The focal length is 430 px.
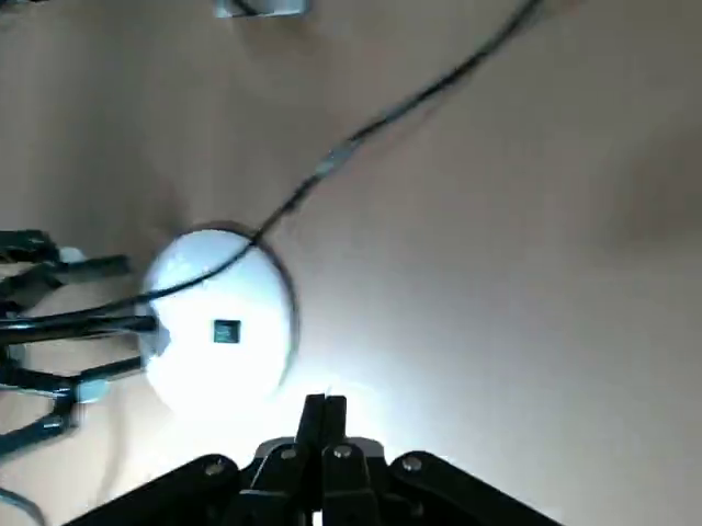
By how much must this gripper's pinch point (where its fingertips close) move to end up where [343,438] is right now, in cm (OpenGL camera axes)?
(0.6, 0.6, 3.7)

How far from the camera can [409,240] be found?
0.834 feet

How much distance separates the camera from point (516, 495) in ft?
0.740

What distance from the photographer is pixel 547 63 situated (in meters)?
0.229

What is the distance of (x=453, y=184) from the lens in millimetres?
246

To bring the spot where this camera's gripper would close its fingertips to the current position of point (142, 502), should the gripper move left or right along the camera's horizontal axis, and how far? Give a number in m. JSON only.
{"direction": "left", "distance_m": 0.036}

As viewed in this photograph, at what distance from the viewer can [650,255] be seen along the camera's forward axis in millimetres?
207

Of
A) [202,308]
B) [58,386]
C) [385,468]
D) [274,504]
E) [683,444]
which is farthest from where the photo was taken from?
[202,308]

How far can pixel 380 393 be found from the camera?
0.257 meters

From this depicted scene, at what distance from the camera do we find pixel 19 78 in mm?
413

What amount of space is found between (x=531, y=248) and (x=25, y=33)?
502mm

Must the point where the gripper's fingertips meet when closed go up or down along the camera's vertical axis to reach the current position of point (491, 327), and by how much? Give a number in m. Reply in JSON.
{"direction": "up", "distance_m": 0.020}

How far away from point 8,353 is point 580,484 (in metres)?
0.326

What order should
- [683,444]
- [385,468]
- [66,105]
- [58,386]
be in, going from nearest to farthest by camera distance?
[385,468], [683,444], [58,386], [66,105]

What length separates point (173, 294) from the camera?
30.4 cm

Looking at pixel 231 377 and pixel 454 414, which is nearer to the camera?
pixel 454 414

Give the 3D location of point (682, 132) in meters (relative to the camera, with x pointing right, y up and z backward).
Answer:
(0.160, 0.065, -0.204)

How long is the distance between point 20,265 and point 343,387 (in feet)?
0.754

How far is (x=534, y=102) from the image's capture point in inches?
9.08

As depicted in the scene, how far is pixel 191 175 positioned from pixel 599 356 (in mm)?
294

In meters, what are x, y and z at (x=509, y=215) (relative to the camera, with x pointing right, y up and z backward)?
(0.086, 0.027, -0.233)

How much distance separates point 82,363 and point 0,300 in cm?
11.6

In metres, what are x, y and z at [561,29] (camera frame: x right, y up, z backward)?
(0.112, 0.127, -0.227)

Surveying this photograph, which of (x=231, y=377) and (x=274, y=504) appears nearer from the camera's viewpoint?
(x=274, y=504)

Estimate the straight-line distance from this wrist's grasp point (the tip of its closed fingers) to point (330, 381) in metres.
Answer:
0.116
